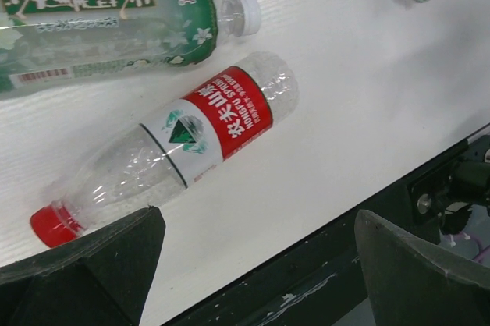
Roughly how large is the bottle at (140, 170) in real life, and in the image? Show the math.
True span ≈ 22.4 cm
Edges: (42, 240), (287, 66)
Span in pixels = √((287 - 42)² + (240 - 66)²) = 301 px
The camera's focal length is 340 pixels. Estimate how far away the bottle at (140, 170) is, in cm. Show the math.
Distance = focal length · true span / span in pixels = 340 · 22.4 / 301 = 25.3 cm
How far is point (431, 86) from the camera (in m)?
0.46
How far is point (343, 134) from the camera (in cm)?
39.8
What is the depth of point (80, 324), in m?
0.09
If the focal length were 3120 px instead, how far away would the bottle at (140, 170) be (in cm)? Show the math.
Distance = focal length · true span / span in pixels = 3120 · 22.4 / 301 = 232.2 cm
